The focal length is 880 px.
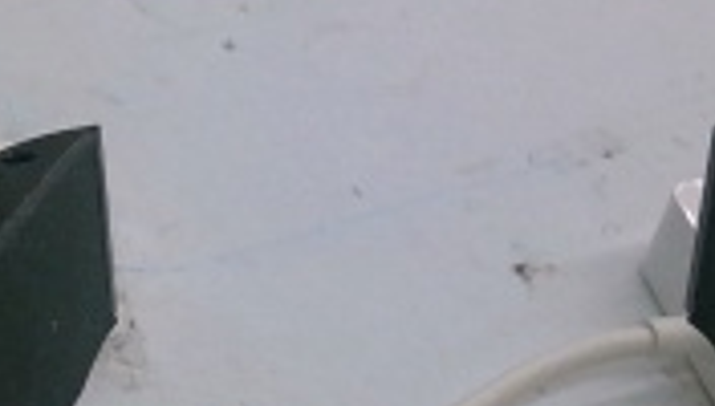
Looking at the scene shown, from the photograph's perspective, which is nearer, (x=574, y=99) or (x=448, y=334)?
(x=448, y=334)

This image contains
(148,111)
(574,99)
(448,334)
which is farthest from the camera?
(574,99)

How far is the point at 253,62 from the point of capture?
34.2 cm

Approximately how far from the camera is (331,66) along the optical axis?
344 mm

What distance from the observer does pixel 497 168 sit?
30.2 cm

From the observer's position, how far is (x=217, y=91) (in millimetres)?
322

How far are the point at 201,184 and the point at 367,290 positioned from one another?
6.7 cm

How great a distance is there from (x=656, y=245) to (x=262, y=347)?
116 millimetres

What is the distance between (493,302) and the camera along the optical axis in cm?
25.1

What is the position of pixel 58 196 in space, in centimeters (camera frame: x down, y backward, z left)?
(-0.1, -8.9, 3.0)

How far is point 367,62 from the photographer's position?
35.0 centimetres

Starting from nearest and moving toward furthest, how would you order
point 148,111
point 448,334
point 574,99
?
point 448,334
point 148,111
point 574,99

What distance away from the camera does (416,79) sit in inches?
13.49

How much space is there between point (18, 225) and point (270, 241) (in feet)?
0.599

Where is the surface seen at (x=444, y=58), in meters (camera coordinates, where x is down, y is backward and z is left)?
(-0.059, -0.358, -0.035)

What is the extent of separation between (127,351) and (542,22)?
25.0 centimetres

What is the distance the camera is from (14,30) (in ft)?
1.126

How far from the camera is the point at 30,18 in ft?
1.156

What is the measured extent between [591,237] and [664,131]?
7.6 centimetres

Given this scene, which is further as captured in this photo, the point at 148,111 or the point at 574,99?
the point at 574,99

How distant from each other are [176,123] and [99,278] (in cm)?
20.9

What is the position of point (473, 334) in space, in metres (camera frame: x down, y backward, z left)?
(0.035, -0.241, -0.031)
